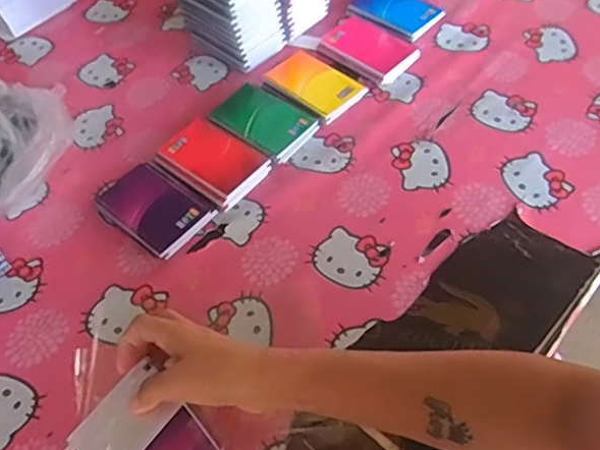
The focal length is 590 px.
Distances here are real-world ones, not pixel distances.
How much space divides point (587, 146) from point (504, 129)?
0.106m

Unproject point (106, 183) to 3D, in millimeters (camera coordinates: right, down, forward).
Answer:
(-259, -56, 792)

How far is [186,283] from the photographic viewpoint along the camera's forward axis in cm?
68.8

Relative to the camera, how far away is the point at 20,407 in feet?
2.030

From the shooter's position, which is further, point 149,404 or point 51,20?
point 51,20

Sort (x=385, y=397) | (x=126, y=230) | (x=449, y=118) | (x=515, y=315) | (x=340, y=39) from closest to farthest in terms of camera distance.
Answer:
1. (x=385, y=397)
2. (x=515, y=315)
3. (x=126, y=230)
4. (x=449, y=118)
5. (x=340, y=39)

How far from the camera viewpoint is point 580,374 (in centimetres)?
42.4

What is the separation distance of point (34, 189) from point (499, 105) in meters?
0.650

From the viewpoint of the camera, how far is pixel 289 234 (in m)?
0.721

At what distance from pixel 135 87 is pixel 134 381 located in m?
0.556

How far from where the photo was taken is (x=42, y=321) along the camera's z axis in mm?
674

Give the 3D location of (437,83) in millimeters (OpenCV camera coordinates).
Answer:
(203, -208, 862)

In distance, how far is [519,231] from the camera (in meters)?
0.708

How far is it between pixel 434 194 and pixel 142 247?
0.365 metres

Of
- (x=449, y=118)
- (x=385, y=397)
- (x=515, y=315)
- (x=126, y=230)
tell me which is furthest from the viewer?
(x=449, y=118)

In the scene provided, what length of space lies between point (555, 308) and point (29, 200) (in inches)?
25.85

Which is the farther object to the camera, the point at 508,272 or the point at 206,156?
the point at 206,156

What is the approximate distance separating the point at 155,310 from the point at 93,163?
264 millimetres

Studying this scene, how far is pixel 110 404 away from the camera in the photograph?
474 millimetres

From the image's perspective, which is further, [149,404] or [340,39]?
[340,39]

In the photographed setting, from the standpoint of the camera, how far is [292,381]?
1.435 ft

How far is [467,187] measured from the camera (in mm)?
744

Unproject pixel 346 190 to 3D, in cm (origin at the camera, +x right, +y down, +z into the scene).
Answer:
(6.0, -4.4, 75.4)
